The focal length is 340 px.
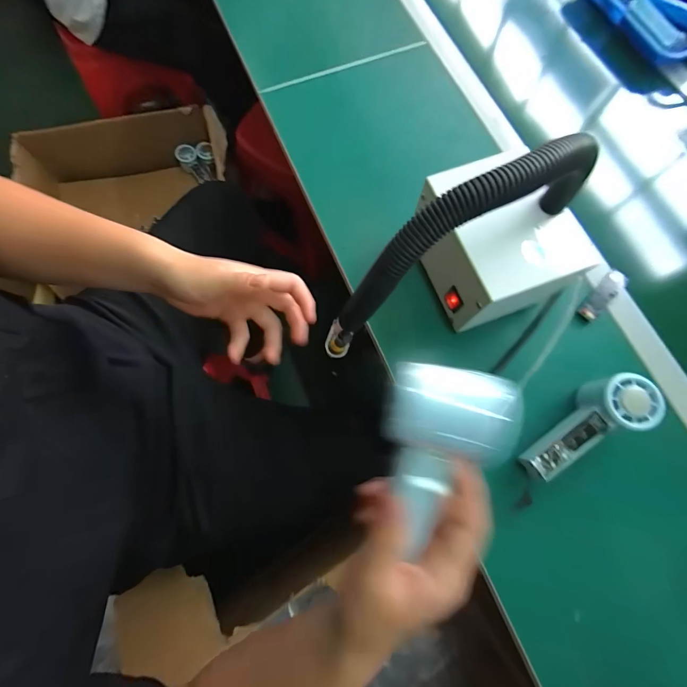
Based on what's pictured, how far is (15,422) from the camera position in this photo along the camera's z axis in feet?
0.836

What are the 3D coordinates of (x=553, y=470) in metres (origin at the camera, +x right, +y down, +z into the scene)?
(0.221, 0.133, 0.355)

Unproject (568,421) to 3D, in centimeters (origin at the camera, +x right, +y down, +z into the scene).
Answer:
(25.4, 8.8, 38.1)

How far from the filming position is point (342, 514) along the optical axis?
518 mm

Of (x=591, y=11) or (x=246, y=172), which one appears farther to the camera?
(x=246, y=172)

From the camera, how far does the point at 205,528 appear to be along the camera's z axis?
0.486 m

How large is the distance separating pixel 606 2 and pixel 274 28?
2.091 feet

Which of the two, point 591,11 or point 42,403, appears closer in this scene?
point 42,403

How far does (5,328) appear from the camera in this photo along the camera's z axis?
27.2cm

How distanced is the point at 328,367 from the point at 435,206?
0.960 m

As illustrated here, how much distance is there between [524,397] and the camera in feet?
1.534

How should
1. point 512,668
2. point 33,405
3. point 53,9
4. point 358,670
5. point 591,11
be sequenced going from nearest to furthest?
1. point 358,670
2. point 33,405
3. point 512,668
4. point 591,11
5. point 53,9

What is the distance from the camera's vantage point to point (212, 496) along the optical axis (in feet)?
1.681

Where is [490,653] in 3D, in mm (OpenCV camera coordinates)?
(257, 541, 588)

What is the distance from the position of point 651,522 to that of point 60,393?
2.448ft

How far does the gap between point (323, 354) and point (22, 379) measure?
0.931 m

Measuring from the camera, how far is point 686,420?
41.0cm

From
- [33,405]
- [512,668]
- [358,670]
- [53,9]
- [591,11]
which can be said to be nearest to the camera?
[358,670]

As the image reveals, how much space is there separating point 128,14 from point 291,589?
1.311m

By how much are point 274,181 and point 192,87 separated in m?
0.502

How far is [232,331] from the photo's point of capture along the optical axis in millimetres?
371

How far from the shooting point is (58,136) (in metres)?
0.929

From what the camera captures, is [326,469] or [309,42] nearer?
[326,469]
